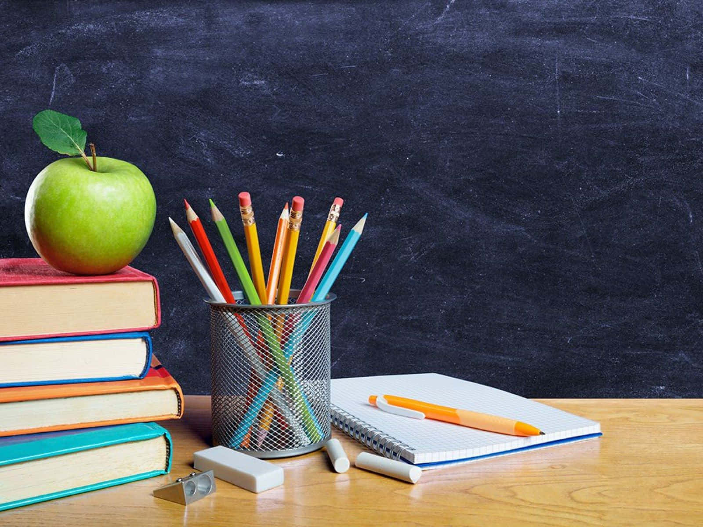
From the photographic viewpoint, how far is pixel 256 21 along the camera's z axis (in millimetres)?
1491

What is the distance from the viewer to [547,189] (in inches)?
59.9

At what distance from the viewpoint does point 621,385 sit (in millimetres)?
1562

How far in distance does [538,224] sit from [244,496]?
1109 millimetres

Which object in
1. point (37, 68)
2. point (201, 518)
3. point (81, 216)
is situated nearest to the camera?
point (201, 518)

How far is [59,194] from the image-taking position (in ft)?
2.08

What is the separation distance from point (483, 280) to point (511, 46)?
1.65 feet

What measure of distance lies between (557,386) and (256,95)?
2.97 feet

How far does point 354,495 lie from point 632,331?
3.79 ft

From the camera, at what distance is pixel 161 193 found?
4.95ft

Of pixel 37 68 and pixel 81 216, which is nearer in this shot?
pixel 81 216

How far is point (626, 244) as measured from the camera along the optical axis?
5.05ft

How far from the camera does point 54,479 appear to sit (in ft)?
1.84

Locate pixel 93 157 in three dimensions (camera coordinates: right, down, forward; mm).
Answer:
(-241, -100, 664)

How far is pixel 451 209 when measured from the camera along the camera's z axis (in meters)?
1.52

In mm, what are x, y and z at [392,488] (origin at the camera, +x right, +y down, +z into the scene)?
(33, 185, 583)

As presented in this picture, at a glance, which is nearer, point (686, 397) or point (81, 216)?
point (81, 216)

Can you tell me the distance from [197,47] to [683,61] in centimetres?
104

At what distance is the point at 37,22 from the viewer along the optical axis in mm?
1490

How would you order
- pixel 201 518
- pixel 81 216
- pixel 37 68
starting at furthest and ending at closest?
1. pixel 37 68
2. pixel 81 216
3. pixel 201 518

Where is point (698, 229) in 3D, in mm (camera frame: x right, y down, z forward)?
(757, -74, 1549)

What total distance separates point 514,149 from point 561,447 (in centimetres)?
94

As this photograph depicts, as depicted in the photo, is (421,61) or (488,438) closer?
(488,438)
